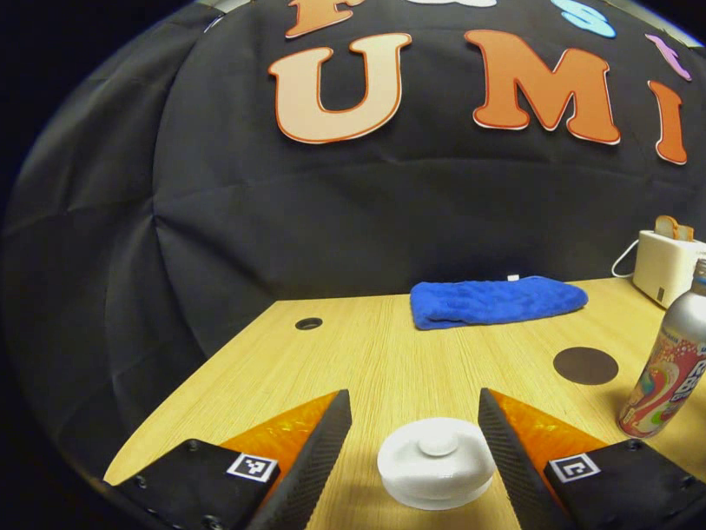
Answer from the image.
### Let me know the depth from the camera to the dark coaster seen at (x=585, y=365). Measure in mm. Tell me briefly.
Estimated at 248 mm.

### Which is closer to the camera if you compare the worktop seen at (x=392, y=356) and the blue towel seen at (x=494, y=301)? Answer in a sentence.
The worktop is the nearer one.

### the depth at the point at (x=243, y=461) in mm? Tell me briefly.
About 67 mm.

